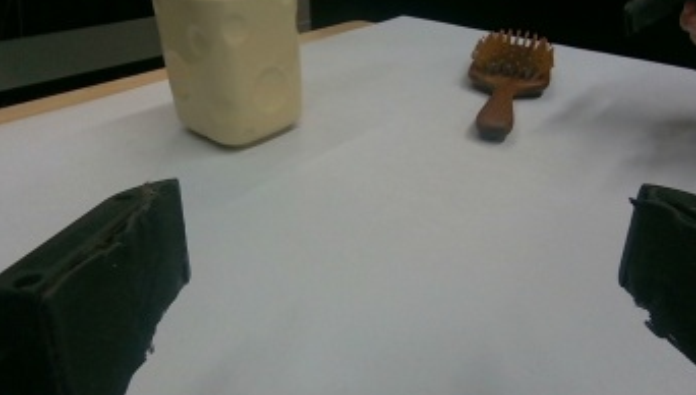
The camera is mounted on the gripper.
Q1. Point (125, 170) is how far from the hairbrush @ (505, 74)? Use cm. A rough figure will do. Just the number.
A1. 35

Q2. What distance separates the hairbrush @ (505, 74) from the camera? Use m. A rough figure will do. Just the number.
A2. 0.43

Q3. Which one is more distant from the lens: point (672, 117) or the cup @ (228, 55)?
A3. point (672, 117)

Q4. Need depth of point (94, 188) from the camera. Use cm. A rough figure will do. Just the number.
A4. 29

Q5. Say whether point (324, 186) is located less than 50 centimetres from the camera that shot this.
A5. yes

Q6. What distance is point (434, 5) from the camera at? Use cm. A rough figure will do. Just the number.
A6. 104

